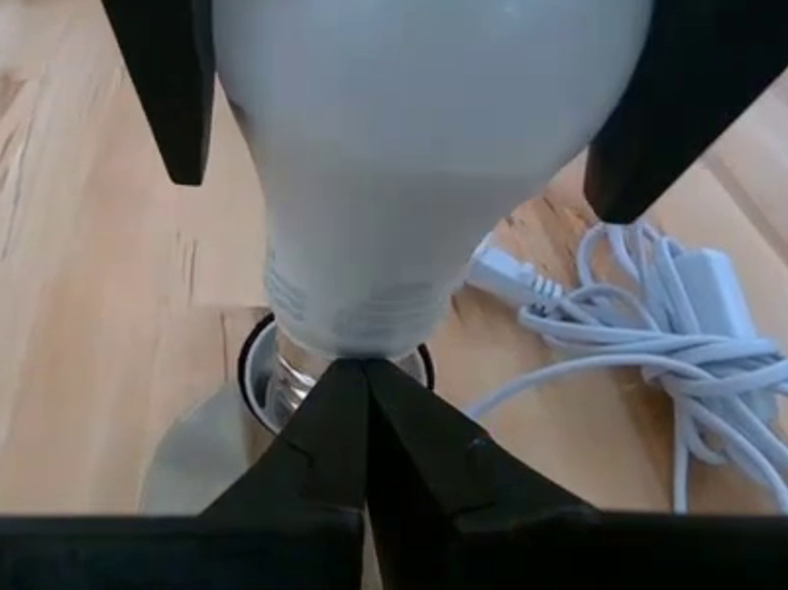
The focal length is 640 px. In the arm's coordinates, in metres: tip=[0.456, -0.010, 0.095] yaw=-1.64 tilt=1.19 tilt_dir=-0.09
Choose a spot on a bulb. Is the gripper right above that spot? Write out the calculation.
Bulb: at (431, 38)
Going straight down, the gripper lands at: (370, 388)
Gap right in the picture ~ 0.000 m
Gap up in the picture ~ -0.005 m (measured parallel to the ground, though from here the point appears above the landing spot)
Picture right, in the arm's axes = (cos(yaw), sin(yaw)) = (cos(-1.64), sin(-1.64)) = (-0.069, -0.998)
Picture up, in the arm's axes = (-sin(yaw), cos(yaw)) = (0.998, -0.069)
Move = gap right * picture right + gap up * picture up = 0.000 * (-0.069, -0.998) + (-0.005) * (0.998, -0.069) = (-0.005, 0.000) m
Target = tip + move = (0.456, -0.010) + (-0.005, 0.000) = (0.451, -0.010) m
Distance to move = sqrt((-0.005)**2 + 0.000**2) = 0.005 m
Lined up (within 0.02 m)? 0.005 < 0.02, so yes
